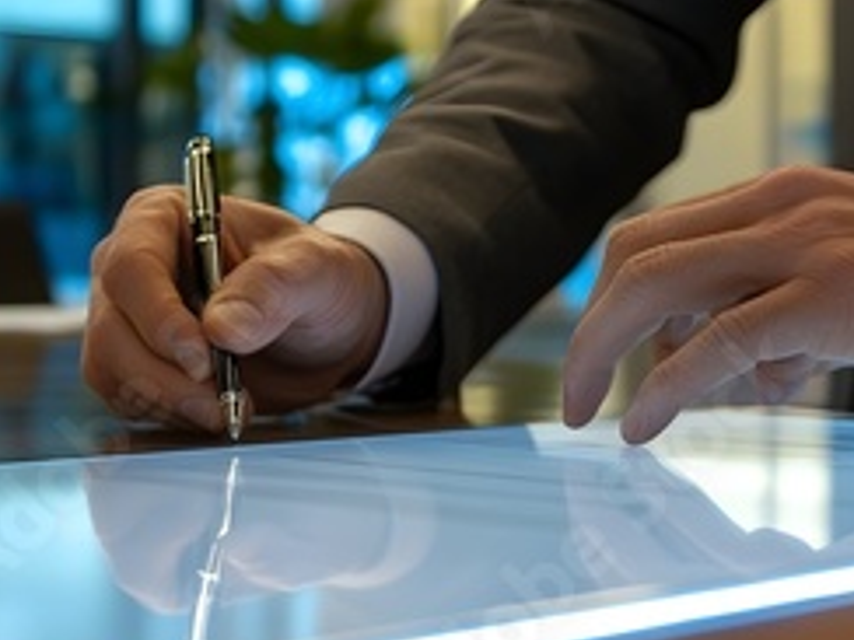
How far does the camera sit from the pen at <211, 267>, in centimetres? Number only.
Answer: 127.7
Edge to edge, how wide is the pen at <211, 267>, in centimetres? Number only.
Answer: 1.2
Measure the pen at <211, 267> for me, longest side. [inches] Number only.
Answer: 4.9
